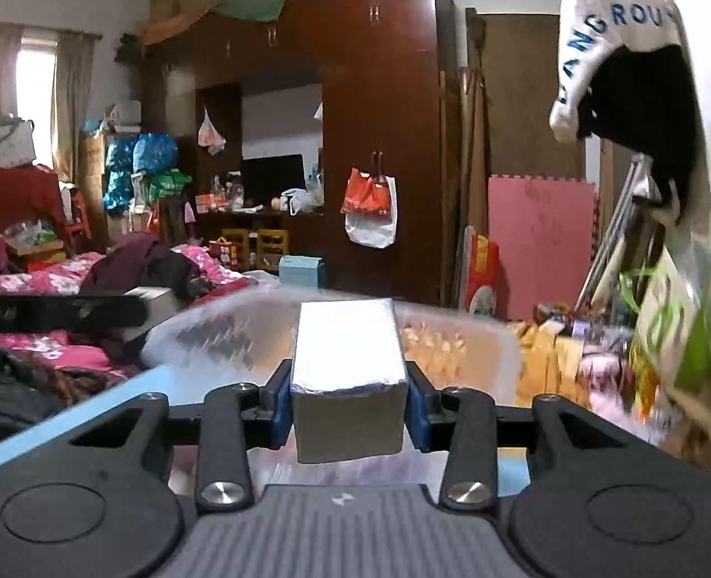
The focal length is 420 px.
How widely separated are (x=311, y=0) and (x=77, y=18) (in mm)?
2356

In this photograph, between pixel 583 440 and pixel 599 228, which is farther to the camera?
pixel 599 228

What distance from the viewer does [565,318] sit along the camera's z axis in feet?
4.890

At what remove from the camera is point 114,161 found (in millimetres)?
2924

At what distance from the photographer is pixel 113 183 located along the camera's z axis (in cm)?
293.9

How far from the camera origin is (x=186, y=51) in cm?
282.1

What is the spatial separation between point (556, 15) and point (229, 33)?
2371 millimetres

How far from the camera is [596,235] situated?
2.358 meters

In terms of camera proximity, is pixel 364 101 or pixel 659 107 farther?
pixel 364 101

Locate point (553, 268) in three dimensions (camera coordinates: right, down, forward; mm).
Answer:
(1277, -125, 2500)

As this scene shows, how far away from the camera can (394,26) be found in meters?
2.160

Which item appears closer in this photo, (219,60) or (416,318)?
(416,318)

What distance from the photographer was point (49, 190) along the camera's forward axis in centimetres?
250.0

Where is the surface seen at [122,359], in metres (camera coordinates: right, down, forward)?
(-0.678, 0.210, 1.077)

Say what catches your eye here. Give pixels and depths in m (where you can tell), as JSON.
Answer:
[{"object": "box", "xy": [349, 378], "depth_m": 0.116}, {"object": "basket", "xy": [220, 339]}, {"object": "table", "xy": [91, 412]}]

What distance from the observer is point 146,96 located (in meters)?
3.119

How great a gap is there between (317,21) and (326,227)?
139.2cm

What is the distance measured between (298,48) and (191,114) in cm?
109.4
